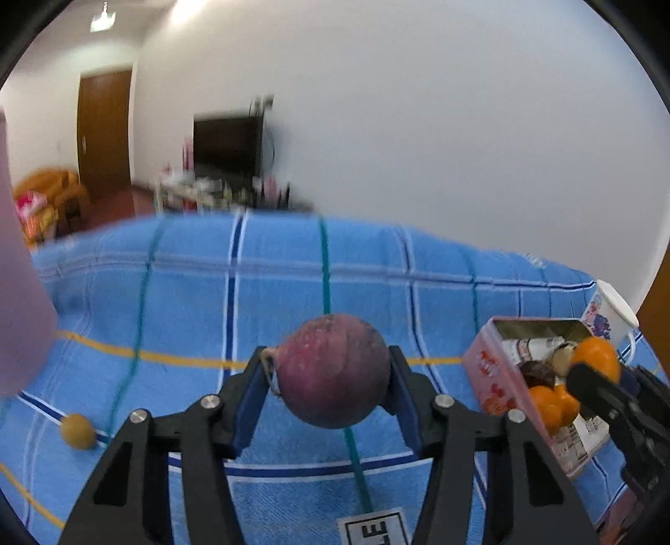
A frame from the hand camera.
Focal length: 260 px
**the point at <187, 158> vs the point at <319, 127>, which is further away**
point at <187, 158>

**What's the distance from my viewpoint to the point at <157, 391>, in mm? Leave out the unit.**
138

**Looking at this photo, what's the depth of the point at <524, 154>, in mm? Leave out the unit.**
759

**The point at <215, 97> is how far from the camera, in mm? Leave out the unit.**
1479

